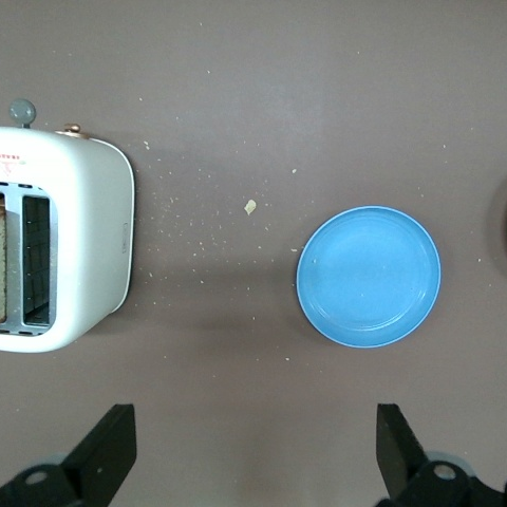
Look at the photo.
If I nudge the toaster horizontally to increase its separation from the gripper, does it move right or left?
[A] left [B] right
[A] left
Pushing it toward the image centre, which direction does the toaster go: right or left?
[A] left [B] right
[B] right
